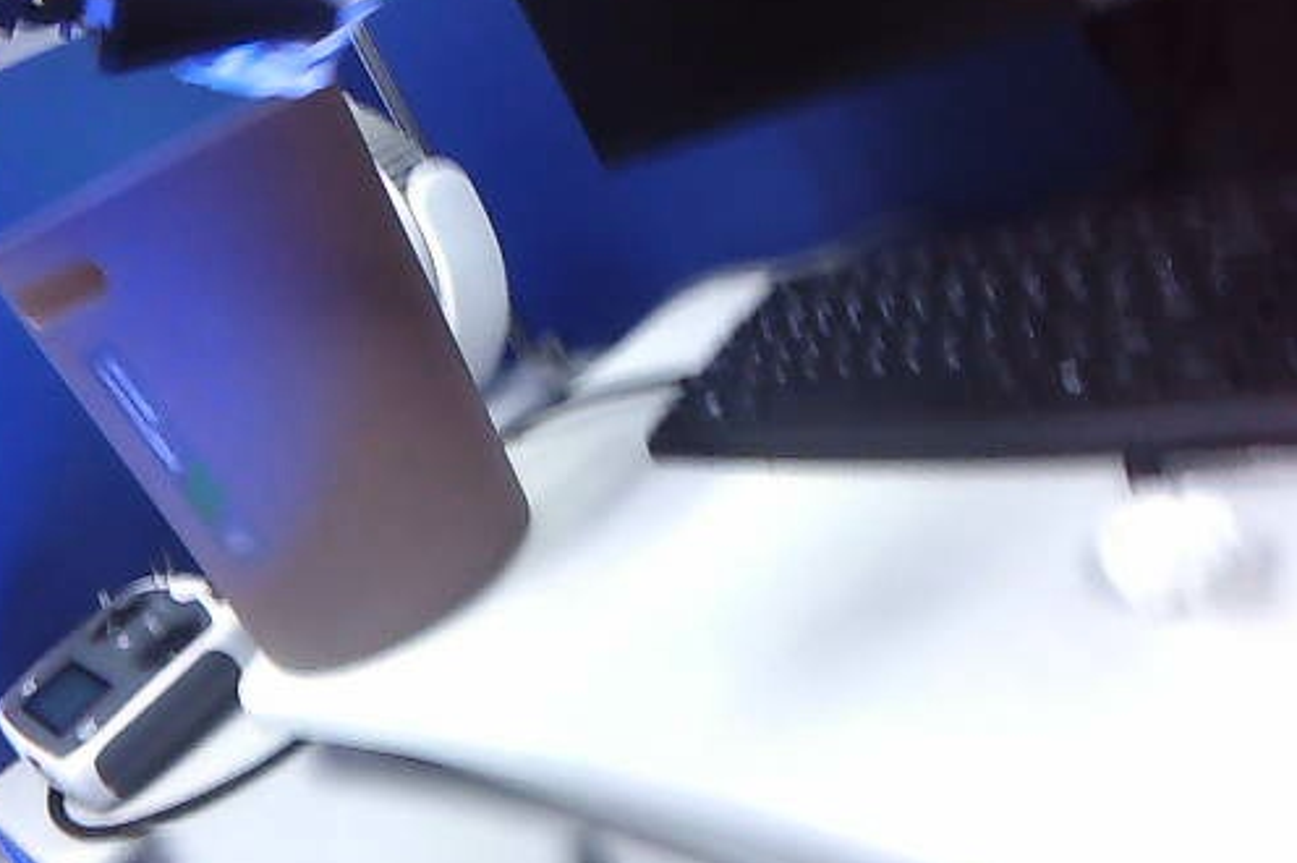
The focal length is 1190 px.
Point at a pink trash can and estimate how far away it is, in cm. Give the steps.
Location: (283, 409)
Opposite edges: (149, 159), (412, 632)
Size in the image = sqrt((412 - 149)**2 + (632 - 159)**2) = 541 px
Real size ~ 25.4 cm
Distance = focal length * real size / size in the image = 1190 * 25.4 / 541 = 55.9 cm
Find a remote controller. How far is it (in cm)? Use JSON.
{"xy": [126, 707], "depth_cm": 70.7}
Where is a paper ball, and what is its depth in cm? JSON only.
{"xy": [1170, 550], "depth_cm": 35.0}
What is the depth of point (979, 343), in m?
0.51
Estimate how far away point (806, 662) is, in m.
0.42
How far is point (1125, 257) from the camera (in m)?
0.50
